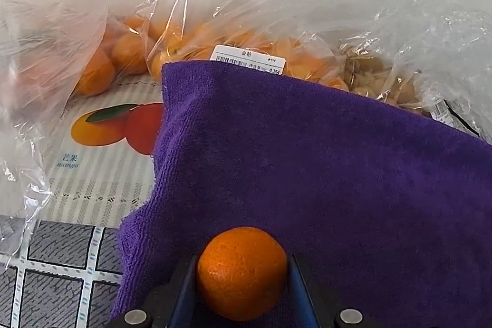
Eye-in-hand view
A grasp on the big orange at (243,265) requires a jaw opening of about 3.4 cm.
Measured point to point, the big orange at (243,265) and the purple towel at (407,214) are 13.0 cm apart.
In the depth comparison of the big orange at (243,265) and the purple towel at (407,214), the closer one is the big orange.
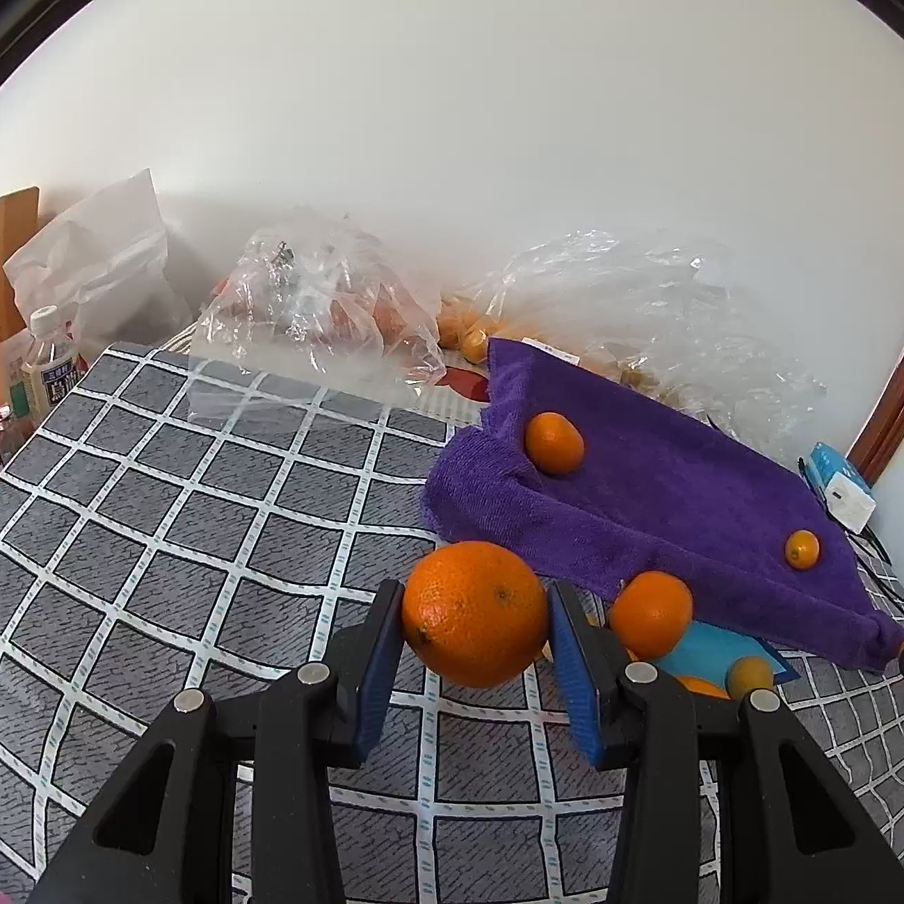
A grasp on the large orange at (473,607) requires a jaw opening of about 3.7 cm.
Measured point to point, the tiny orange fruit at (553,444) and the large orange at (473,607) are 17.1 cm apart.
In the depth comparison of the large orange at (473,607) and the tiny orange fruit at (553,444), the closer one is the large orange.
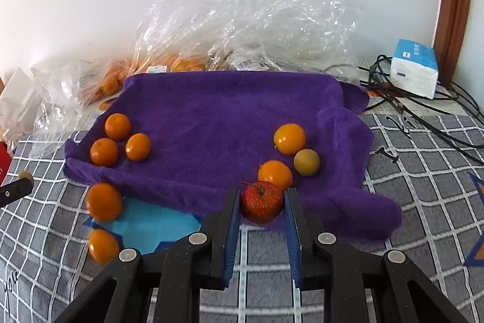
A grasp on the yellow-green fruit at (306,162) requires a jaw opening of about 2.6 cm.
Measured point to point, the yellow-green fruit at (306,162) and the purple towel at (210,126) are 13.9 cm apart.
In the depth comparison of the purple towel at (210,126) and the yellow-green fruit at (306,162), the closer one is the yellow-green fruit.
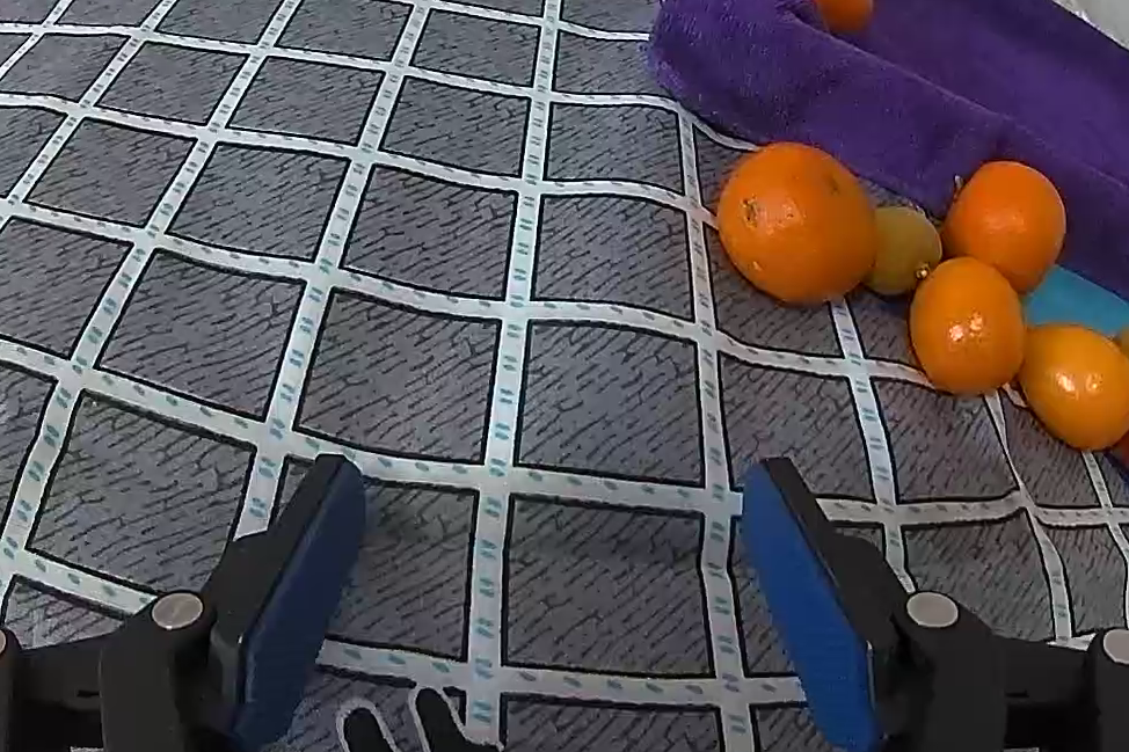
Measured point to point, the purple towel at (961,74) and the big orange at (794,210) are 20.0 cm apart.
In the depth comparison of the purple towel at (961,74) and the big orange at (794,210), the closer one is the big orange.
